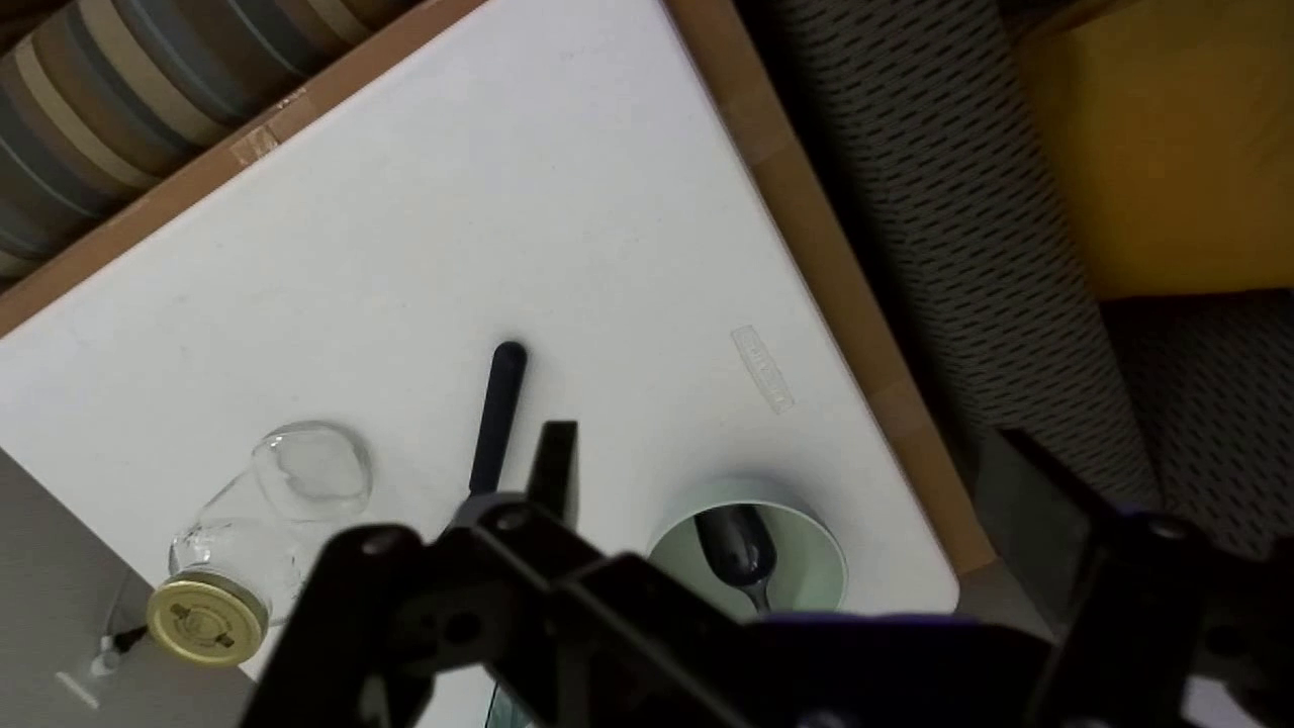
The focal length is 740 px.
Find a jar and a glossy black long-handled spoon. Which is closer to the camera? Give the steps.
Jar: pixel (249, 544), depth ~ 43.4 cm
Glossy black long-handled spoon: pixel (734, 537), depth ~ 55.4 cm
Depths: 43.4 < 55.4
Closer: jar
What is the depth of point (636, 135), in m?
0.48
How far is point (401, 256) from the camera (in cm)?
51.8
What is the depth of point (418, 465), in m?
0.58
